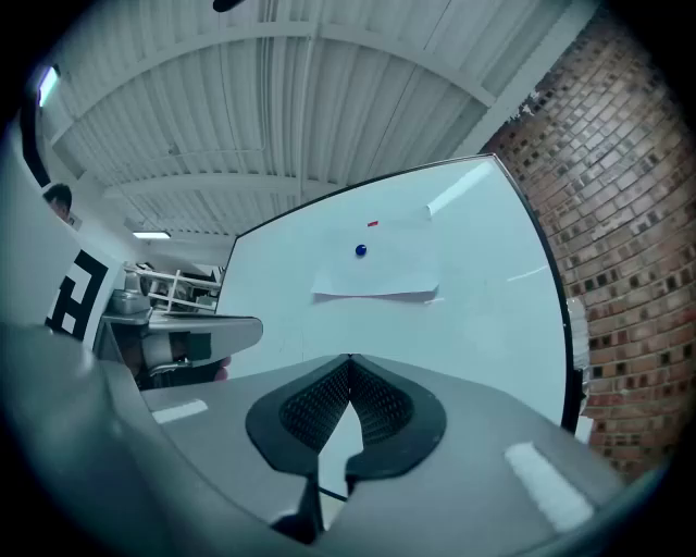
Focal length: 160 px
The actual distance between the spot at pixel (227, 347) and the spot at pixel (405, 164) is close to 1.94 m.
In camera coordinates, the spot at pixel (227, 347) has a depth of 0.10 m.
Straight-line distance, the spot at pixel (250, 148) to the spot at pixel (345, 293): 1.92 m.
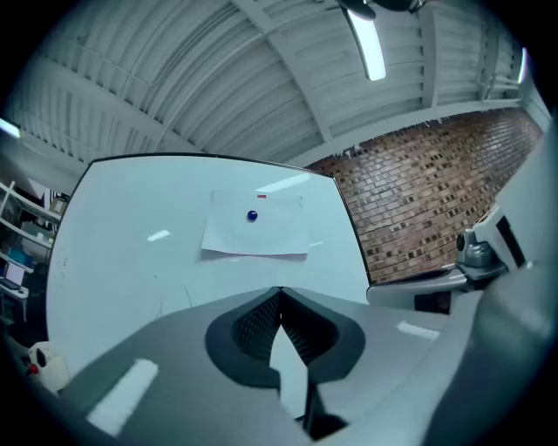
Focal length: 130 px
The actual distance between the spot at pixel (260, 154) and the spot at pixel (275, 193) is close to 1.52 m.
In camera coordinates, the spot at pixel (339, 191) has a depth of 0.57 m.
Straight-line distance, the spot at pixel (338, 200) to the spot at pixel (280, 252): 0.36 m.
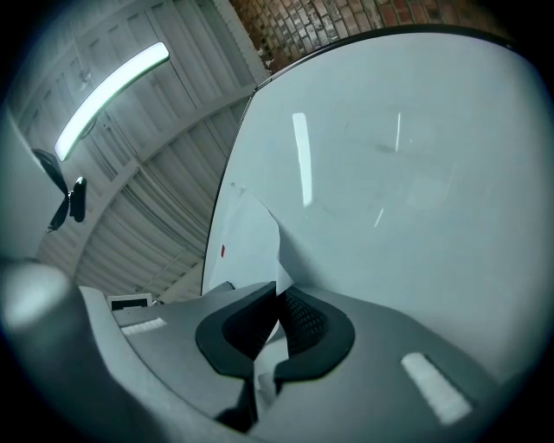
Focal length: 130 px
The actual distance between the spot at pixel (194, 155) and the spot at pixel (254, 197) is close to 1.42 m.
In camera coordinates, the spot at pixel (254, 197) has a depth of 0.17 m.
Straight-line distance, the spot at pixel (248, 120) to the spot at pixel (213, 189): 1.37 m.
